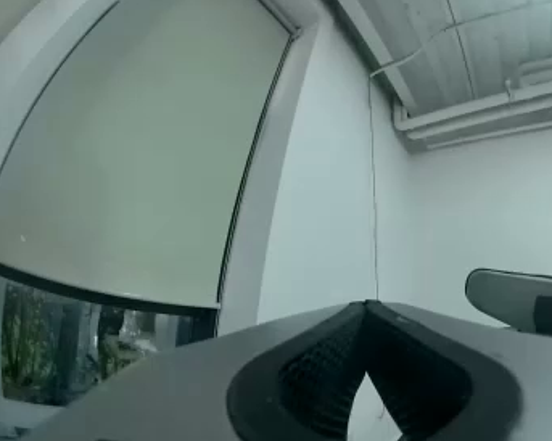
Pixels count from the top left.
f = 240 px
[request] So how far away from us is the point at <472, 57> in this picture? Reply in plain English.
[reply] The depth of the point at <472, 57> is 1.120 metres.
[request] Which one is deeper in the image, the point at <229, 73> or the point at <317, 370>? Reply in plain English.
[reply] From the camera's viewpoint, the farther of the point at <317, 370> and the point at <229, 73> is the point at <229, 73>.
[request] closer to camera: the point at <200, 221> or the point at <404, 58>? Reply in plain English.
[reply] In the comparison between the point at <200, 221> and the point at <404, 58>, the closer to the camera is the point at <200, 221>.
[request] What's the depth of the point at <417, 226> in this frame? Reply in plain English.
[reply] The range from the camera to the point at <417, 226> is 1.753 metres.
